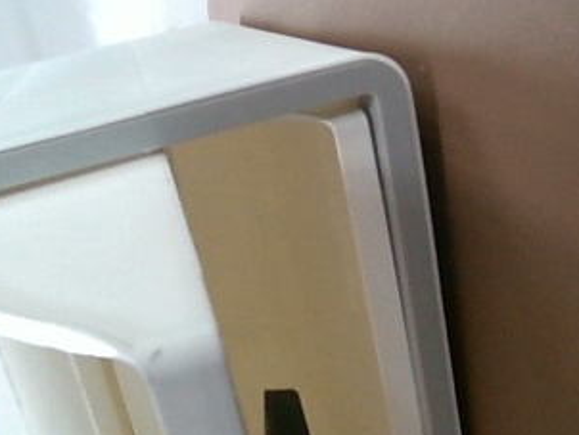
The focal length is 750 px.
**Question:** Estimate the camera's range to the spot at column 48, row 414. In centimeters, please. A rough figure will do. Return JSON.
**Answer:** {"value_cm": 26}

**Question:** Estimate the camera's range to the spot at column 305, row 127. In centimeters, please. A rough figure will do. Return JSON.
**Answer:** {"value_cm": 27}

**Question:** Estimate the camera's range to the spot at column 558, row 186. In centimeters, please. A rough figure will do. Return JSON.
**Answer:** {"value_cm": 18}

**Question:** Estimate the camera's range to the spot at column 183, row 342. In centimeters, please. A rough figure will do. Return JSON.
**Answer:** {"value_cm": 13}

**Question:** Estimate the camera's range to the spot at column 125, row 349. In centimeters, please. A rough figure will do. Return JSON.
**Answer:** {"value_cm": 13}

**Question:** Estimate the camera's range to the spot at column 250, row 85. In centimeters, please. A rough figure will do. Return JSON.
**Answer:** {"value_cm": 23}

